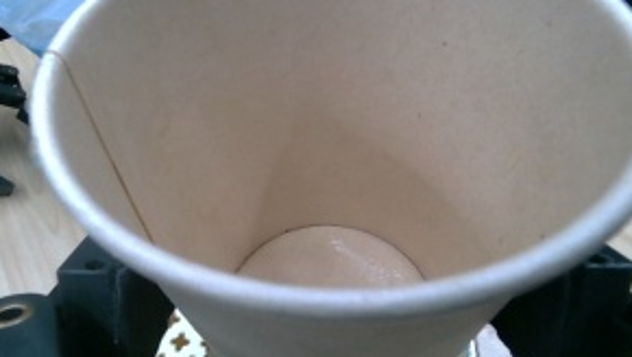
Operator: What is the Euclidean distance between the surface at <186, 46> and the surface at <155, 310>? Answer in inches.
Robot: Estimated: 1.8 inches.
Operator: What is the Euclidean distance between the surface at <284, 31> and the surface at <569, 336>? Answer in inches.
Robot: Estimated: 2.8 inches.
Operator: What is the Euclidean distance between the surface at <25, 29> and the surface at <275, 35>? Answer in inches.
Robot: Estimated: 8.7 inches.
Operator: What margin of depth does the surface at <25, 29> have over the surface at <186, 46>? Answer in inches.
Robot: It's 6.4 inches farther away.
